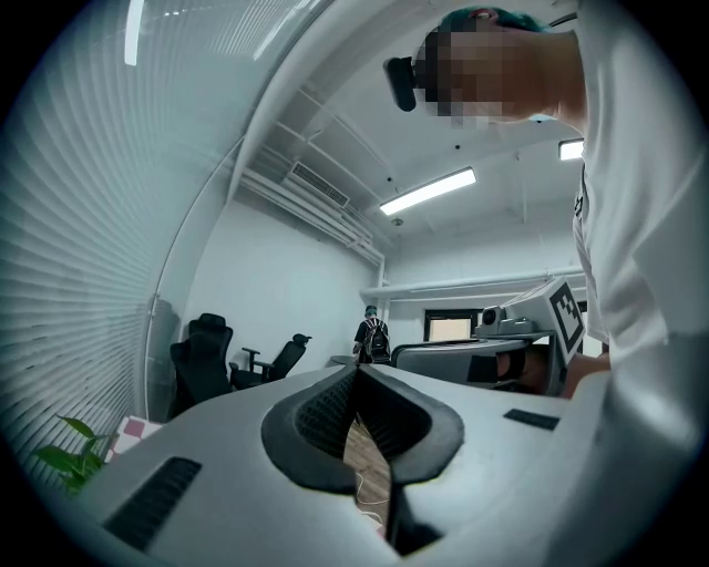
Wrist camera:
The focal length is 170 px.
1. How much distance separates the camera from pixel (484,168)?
approximately 62.7 in
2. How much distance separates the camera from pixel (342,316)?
approximately 128.1 in
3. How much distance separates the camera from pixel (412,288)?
approximately 108.5 in
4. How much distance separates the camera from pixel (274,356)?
approximately 88.3 in
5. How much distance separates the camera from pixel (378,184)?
approximately 99.0 in
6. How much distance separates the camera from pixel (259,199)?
approximately 89.1 in
